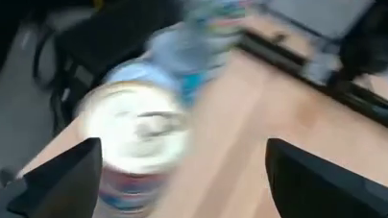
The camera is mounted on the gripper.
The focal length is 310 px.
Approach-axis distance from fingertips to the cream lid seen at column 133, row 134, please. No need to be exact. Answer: 0.19m in the pointing direction.
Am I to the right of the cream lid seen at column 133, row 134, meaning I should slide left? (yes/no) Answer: Yes
